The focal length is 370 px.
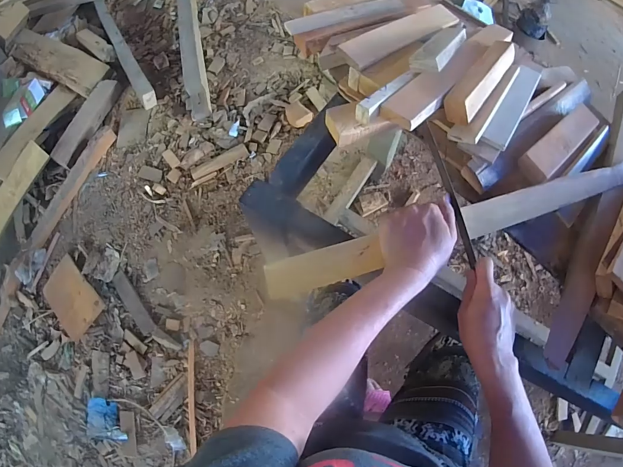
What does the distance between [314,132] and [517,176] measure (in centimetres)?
31.9

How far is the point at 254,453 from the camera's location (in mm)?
226

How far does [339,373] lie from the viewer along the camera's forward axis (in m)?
0.343

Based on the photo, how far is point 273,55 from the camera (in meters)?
1.496

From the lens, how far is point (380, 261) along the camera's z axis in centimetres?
44.9

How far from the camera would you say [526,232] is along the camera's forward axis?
0.474 meters

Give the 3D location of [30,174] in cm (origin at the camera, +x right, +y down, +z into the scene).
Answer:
(-121.6, -24.3, 121.0)

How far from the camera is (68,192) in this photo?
1251 millimetres

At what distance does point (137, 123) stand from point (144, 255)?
0.582m

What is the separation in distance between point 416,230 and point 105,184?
1.305 meters

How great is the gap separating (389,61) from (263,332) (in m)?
0.857

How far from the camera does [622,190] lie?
42.8cm

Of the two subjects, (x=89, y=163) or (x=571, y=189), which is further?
(x=89, y=163)

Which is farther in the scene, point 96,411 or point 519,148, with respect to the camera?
point 96,411

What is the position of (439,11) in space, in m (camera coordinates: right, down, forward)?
(0.238, -0.420, 0.566)

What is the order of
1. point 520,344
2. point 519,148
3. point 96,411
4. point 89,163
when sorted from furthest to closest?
point 89,163, point 96,411, point 519,148, point 520,344

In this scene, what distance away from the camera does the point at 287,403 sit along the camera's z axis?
0.308 metres

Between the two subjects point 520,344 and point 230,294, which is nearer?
point 520,344

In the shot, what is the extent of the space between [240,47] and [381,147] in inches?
37.31

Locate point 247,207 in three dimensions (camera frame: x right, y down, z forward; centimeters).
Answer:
(-9.4, -3.7, 52.9)

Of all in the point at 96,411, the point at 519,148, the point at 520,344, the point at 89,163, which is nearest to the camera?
the point at 520,344

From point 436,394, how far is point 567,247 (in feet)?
1.071

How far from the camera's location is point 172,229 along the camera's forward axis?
4.058ft
